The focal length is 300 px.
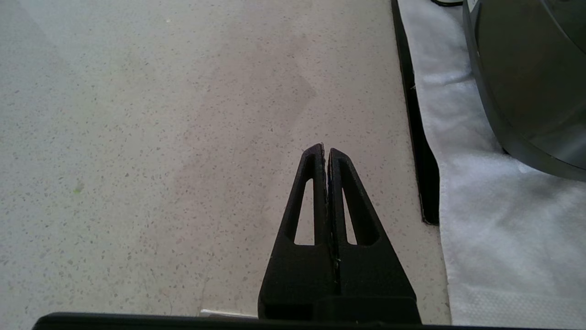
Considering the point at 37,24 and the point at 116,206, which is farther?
the point at 37,24

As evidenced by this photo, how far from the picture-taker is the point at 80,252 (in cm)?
29.6

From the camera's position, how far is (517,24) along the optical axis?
0.268m

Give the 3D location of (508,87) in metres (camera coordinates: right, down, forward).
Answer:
(0.207, -0.078, 0.283)

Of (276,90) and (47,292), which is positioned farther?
(276,90)

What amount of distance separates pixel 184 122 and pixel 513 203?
39.6 centimetres

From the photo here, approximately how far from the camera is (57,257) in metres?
0.293

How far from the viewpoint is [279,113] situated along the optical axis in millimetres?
394

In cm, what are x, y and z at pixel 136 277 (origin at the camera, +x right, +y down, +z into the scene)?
(-15.2, 10.4, 28.4)

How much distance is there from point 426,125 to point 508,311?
21.3cm

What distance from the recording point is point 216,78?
1.407ft

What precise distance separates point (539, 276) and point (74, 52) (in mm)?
666

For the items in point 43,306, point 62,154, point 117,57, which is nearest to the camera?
point 43,306

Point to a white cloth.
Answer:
(480, 220)

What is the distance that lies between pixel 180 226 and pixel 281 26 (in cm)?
36.7

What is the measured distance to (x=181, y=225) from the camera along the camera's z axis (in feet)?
1.018

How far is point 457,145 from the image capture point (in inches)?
13.67

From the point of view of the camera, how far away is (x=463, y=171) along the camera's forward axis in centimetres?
33.3
